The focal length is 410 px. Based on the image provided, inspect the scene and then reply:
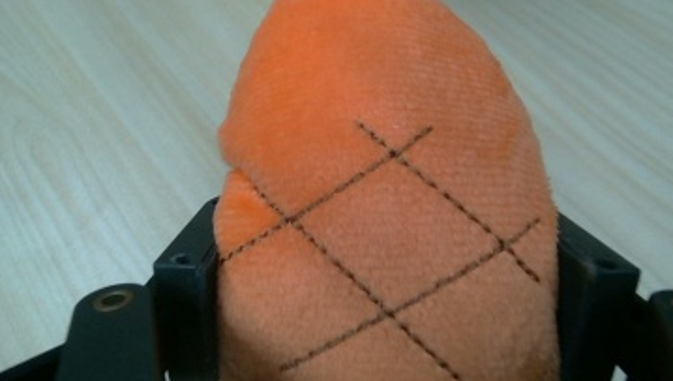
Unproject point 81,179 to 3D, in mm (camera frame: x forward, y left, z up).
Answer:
(178, 113, 5)

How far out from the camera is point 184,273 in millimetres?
68

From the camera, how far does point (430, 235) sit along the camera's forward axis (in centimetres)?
6.6

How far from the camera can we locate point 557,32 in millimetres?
200

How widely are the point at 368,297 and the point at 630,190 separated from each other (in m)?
0.159

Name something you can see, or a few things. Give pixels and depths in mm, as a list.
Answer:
- orange plush toy [387, 224]: 67 mm

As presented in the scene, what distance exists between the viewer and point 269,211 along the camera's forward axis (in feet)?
0.233

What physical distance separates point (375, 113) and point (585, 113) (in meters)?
0.158

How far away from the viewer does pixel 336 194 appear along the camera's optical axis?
0.224ft

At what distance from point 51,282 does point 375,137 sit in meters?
0.160

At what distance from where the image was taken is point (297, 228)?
6.9 cm

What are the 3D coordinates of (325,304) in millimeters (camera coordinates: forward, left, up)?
(67, 2, -19)

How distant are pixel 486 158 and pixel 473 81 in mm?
14

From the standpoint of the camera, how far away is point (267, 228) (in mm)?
71

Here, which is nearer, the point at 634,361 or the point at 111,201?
the point at 634,361

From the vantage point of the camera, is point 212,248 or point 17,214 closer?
point 212,248

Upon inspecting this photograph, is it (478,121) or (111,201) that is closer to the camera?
(478,121)

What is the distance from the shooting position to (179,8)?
0.690 ft
